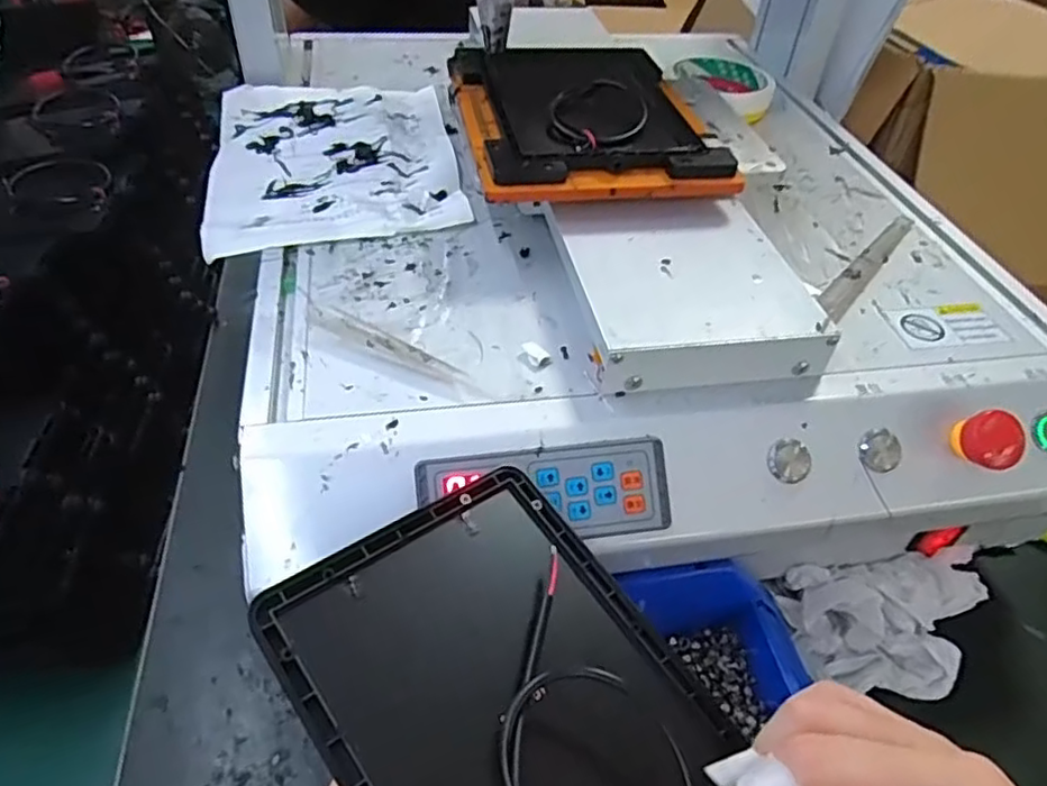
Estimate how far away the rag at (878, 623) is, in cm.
40.0
